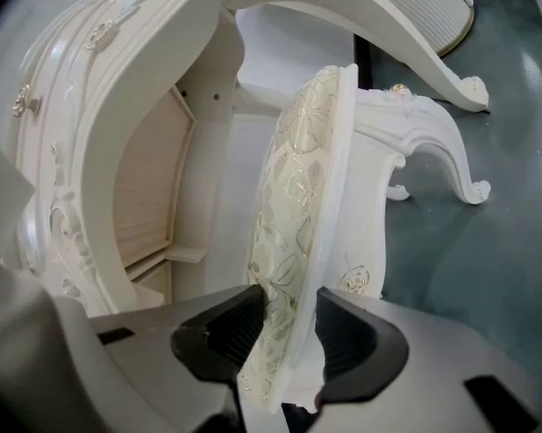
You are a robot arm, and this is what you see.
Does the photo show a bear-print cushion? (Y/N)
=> N
